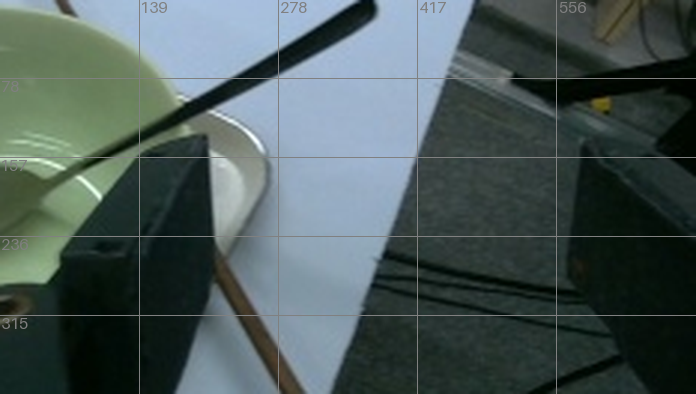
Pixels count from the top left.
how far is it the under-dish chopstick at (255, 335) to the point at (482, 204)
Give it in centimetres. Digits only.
98.5
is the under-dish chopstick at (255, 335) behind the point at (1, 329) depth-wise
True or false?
True
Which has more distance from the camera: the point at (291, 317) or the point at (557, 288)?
point at (557, 288)
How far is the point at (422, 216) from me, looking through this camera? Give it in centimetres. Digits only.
111.9
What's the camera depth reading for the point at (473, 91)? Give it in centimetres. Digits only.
134.0
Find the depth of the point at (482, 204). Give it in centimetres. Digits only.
117.1
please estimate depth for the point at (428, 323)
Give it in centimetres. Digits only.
100.7
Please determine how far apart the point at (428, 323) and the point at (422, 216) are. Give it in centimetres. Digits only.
19.5
